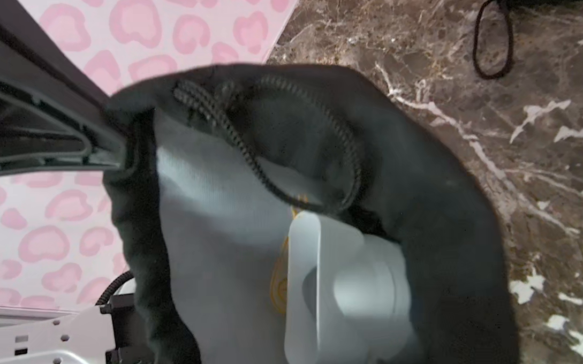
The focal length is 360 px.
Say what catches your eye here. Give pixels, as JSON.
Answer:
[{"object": "white dryer", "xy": [345, 295]}]

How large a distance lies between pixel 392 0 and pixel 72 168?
1.263 ft

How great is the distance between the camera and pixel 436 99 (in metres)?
0.34

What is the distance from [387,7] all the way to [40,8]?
42.6 cm

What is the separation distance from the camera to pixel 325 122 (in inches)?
4.30

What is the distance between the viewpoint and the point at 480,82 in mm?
314

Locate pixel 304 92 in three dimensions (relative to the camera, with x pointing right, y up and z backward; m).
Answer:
(0.004, 0.026, -0.110)

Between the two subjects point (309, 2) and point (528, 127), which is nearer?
point (528, 127)

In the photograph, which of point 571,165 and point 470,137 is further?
point 470,137

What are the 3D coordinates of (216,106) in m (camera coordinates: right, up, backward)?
(-0.024, 0.023, -0.113)

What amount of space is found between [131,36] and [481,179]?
47.1cm

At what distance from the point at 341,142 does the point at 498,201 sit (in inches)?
8.72

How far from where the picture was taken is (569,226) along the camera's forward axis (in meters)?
0.25

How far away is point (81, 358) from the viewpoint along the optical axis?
11.13 inches

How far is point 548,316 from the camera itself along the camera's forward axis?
0.804 feet

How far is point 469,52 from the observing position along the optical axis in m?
0.33

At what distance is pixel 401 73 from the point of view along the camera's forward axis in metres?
0.37

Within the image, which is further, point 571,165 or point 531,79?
point 531,79
